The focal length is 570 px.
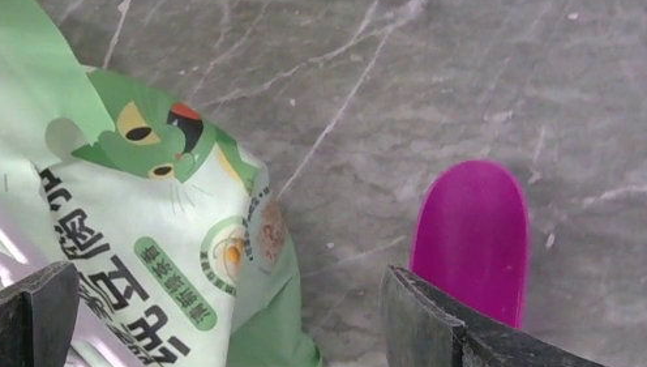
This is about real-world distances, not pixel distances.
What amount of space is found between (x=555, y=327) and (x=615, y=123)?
0.430ft

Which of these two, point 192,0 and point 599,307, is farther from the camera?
point 192,0

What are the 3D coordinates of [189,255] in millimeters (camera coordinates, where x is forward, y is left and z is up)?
(259, 63, -34)

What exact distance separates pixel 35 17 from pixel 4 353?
186 millimetres

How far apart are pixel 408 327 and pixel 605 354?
0.249 meters

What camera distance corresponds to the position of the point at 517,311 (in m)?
0.293

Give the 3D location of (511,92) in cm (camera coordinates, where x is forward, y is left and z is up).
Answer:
(38.7, -12.0, 5.9)

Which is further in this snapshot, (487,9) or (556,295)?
(487,9)

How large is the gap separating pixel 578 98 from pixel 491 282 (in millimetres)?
145

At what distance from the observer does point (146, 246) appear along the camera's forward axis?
0.856ft

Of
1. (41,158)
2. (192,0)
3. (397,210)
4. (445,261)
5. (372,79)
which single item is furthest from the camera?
(192,0)

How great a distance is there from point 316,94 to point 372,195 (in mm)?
86

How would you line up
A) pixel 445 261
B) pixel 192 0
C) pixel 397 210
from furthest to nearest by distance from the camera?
pixel 192 0 → pixel 397 210 → pixel 445 261

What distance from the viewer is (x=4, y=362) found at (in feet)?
0.328

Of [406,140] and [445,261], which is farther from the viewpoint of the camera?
[406,140]

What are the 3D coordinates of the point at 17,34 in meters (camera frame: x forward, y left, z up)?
(0.240, 0.137, 0.067)

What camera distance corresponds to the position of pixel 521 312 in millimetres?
293

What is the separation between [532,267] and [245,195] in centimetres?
17.9

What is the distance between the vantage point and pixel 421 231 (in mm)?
316

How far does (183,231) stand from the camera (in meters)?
0.265

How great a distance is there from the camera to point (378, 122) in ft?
1.288

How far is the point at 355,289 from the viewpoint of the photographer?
0.356 m

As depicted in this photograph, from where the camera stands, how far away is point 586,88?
380 mm
